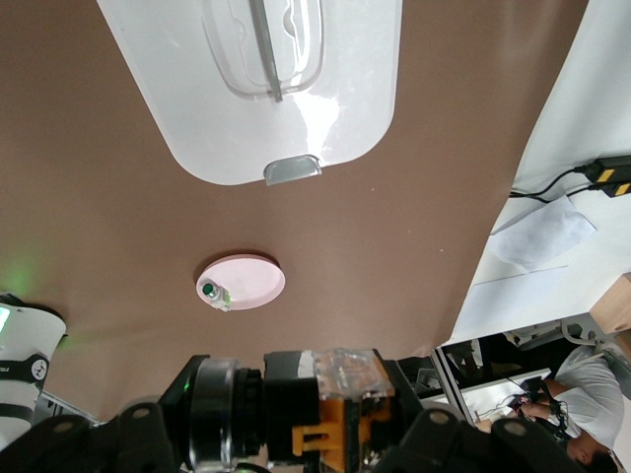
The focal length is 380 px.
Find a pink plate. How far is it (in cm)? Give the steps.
Position in the image: (252, 280)
Opposite edges: (197, 282), (284, 282)
Span in pixels = 284 - 197 = 87 px
Physical span ≈ 18.2 cm
Depth = focal length × physical span / span in pixels = 380 × 18.2 / 87 = 79.5 cm
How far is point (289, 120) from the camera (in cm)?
38.4
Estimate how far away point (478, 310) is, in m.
1.206
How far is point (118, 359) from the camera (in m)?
0.976
